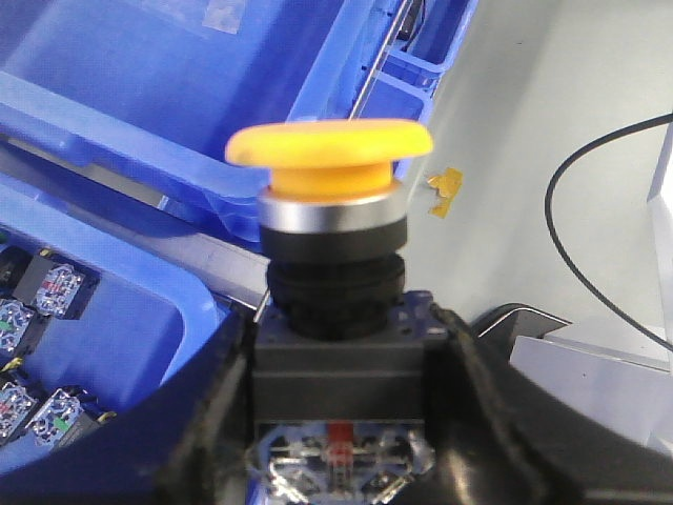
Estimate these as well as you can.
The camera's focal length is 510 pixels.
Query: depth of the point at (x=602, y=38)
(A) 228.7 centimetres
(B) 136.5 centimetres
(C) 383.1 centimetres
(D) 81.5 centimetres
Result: (B)
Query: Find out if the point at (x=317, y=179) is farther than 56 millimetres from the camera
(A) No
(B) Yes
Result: (B)
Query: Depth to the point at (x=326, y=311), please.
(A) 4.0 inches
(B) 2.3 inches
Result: (A)
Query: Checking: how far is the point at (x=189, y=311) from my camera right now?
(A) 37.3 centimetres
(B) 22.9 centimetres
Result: (B)
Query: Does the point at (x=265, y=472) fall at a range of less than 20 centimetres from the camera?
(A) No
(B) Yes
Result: (B)
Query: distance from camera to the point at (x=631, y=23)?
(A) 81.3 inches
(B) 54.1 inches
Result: (B)
